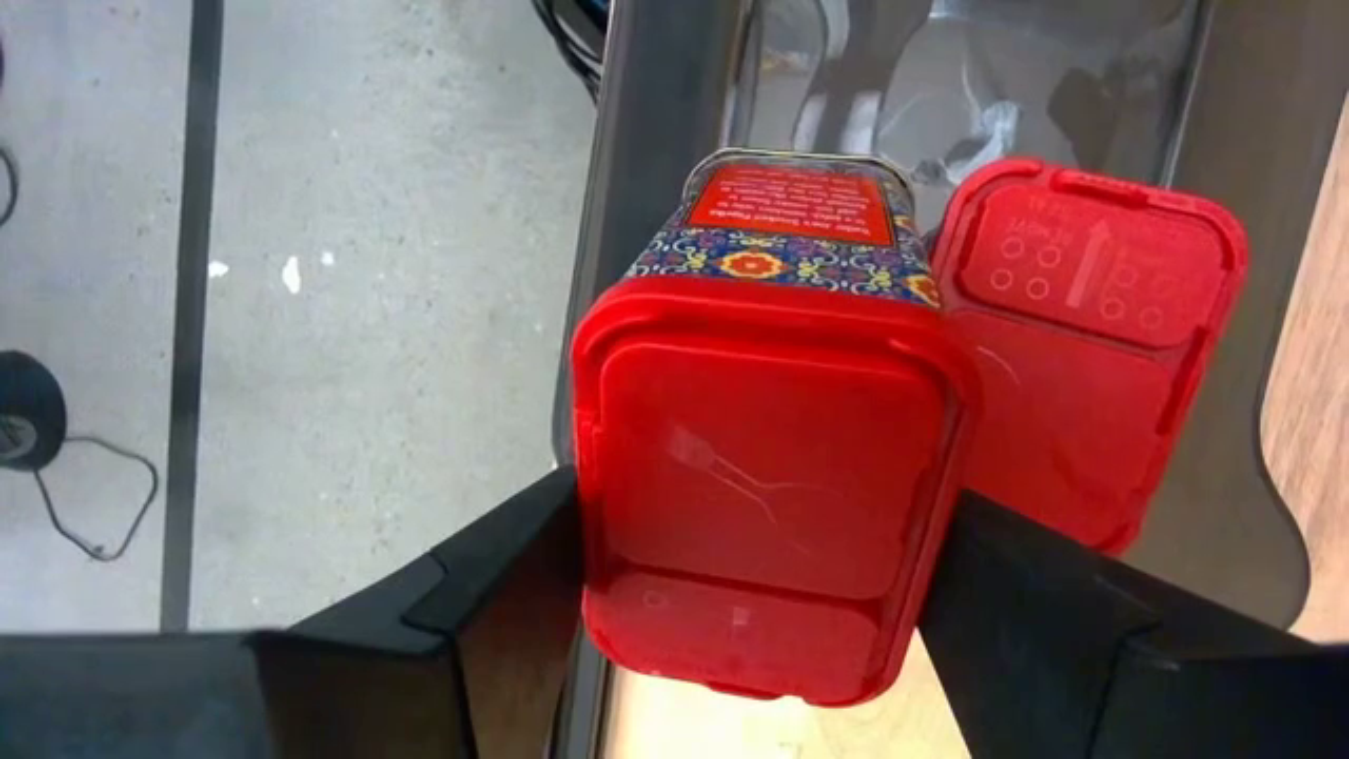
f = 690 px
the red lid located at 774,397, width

Maybe 1.8 inches.

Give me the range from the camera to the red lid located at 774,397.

That's 3.1 inches.

